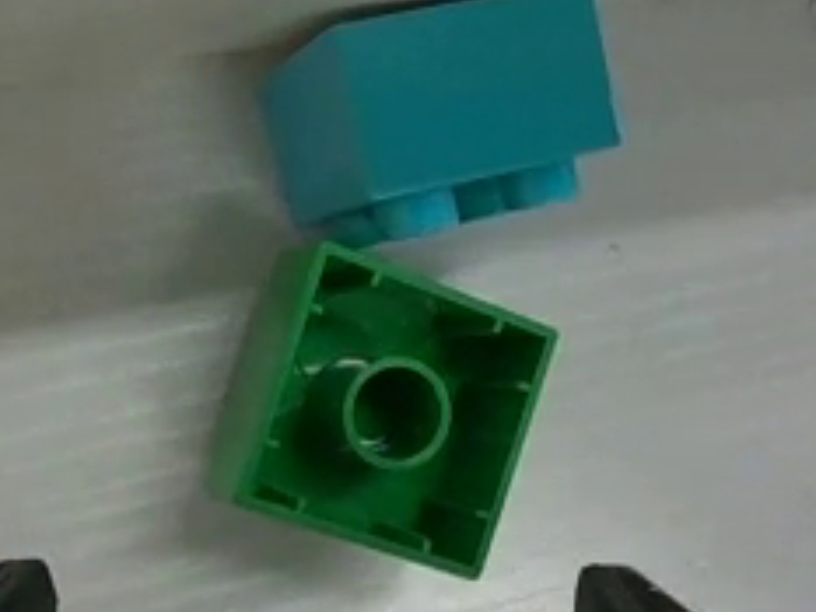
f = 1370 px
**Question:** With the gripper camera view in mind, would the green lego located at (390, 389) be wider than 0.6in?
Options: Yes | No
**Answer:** Yes

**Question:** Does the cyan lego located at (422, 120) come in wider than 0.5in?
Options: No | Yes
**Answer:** Yes

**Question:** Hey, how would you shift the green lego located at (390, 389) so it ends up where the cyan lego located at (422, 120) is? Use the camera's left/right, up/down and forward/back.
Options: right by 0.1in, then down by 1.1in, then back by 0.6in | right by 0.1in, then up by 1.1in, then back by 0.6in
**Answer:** right by 0.1in, then up by 1.1in, then back by 0.6in

